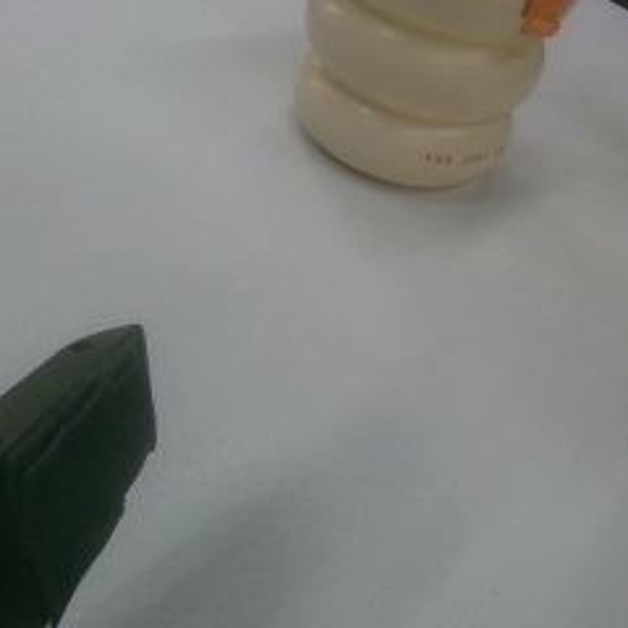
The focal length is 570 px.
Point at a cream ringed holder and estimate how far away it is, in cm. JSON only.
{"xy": [417, 85], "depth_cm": 21.0}
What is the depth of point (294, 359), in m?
0.175
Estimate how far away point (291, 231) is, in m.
0.215
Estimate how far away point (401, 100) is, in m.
0.215
